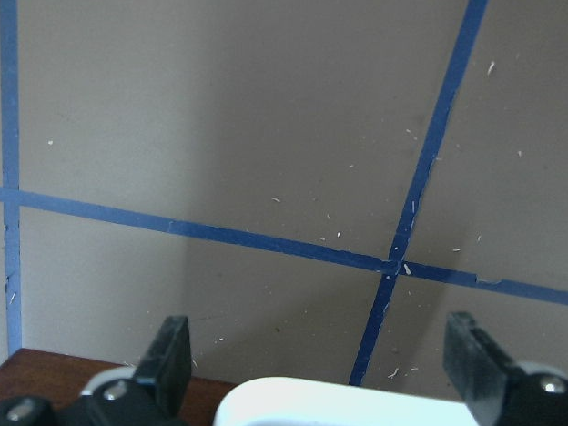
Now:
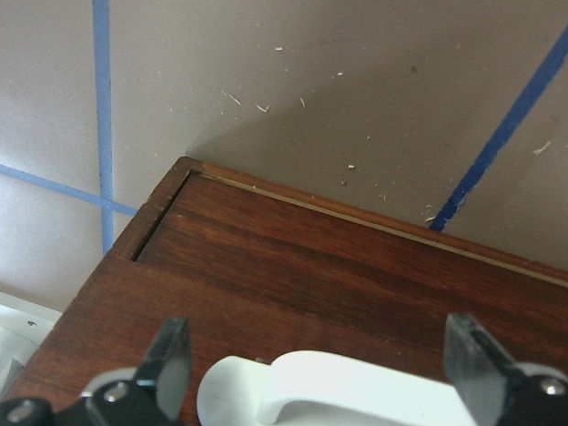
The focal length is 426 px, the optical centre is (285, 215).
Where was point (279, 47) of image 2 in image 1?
hidden
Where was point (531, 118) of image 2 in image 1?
[377, 353]
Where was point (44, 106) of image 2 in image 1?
out of view
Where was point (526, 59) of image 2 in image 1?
[357, 314]
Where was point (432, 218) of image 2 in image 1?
out of view
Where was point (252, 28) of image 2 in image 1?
[144, 315]
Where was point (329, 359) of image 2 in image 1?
out of view
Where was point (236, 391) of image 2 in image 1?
out of view
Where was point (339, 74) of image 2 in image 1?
[220, 339]
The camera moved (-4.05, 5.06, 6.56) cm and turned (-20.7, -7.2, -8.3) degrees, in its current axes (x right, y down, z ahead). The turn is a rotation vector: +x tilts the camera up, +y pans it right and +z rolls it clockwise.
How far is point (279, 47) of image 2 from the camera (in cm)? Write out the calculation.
In image 1: hidden, so can't triangulate
Depth ≈ 23.4 cm
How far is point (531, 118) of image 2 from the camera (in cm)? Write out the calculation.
In image 1: (377, 353)
Lens distortion: small
With the camera's turn undone = (377, 353) rotated by (20.7, 7.2, 8.3) degrees = (419, 212)
Parallax in x = 419 - 531 = -112 px
Pixels from centre = 419 - 285 = 134 px
Depth = (focal length * move right - pixels from centre * move ahead) / parallax = (426 * (-4.05) - 134 * 6.56) / (-112) = (-1725.3 - 879.04) / (-112) = -2604.34 / (-112) = 23.3 cm
